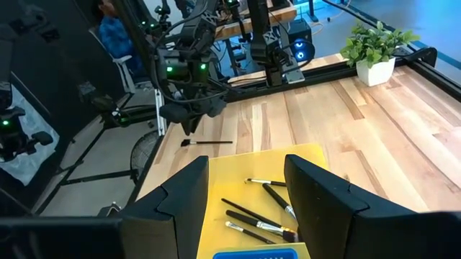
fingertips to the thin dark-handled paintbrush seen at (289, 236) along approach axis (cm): 18
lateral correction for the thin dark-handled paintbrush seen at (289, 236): right
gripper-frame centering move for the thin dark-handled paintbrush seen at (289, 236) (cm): right: 8 / down: 23
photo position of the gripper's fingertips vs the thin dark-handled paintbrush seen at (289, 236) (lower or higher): higher
